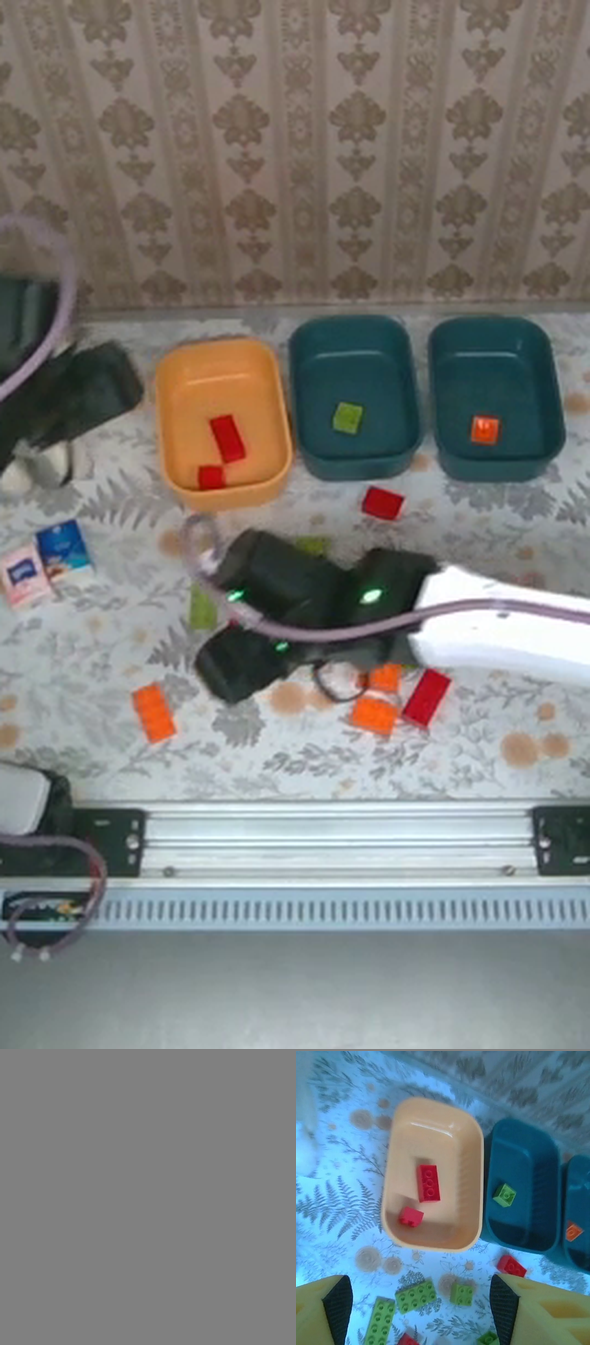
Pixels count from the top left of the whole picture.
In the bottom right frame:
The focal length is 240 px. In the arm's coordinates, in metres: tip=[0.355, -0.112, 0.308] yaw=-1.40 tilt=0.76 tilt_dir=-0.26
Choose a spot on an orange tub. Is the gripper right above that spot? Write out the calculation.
Orange tub: at (402, 1137)
Where the gripper would land: (349, 1261)
Gap right in the image ≈ 0.083 m
Gap up in the image ≈ 0.215 m
Image right, in the arm's axes = (cos(yaw), sin(yaw)) = (cos(-1.40), sin(-1.40)) = (0.170, -0.985)
Image up, in the arm's axes = (-sin(yaw), cos(yaw)) = (0.985, 0.170)
Move = gap right × image right + gap up × image up = 0.083 × (0.170, -0.985) + 0.215 × (0.985, 0.170) = (0.226, -0.045) m
New position = tip + move = (0.355, -0.112) + (0.226, -0.045) = (0.581, -0.157) m
Length of the move = √(0.226² + (-0.045)²) = 0.230 m
Lined up (within 0.02 m)? 0.230 ≥ 0.02, so no
